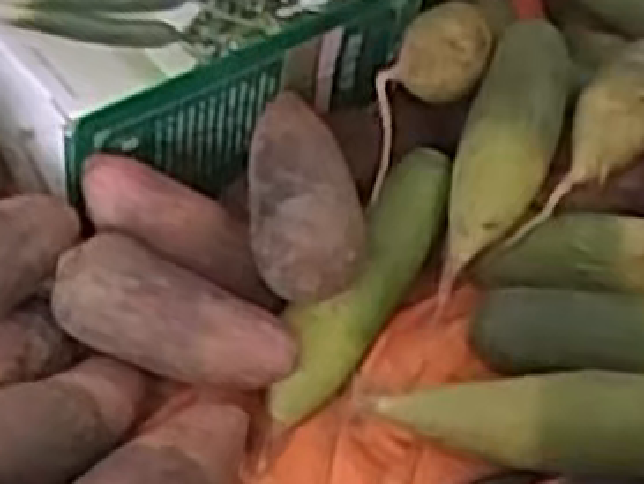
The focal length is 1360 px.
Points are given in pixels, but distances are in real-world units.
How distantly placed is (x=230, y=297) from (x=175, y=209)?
0.075m

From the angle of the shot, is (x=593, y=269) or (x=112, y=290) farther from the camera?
(x=593, y=269)

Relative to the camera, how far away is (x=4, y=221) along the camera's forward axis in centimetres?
74.7

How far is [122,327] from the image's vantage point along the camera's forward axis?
0.756m

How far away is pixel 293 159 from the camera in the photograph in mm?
807

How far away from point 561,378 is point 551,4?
409 mm

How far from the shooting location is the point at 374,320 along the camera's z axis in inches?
32.87

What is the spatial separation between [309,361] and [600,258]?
0.208 metres

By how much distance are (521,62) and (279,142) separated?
0.175m

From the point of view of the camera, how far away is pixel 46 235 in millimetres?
750

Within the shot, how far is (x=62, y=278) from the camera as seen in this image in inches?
30.01

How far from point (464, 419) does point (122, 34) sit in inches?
12.31

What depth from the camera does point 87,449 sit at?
73.8cm

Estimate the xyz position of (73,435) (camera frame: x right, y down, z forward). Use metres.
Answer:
(-0.136, 0.106, 0.734)

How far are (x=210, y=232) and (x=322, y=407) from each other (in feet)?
0.412

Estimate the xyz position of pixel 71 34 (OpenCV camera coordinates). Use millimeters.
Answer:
(-155, -129, 834)

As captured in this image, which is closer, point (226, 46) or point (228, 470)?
point (228, 470)

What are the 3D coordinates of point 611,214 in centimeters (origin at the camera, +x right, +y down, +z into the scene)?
(18.5, -1.7, 89.5)

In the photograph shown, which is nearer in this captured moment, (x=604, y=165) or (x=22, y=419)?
(x=22, y=419)

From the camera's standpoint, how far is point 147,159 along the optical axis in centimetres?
84.3

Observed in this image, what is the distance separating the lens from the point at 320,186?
78.6 centimetres
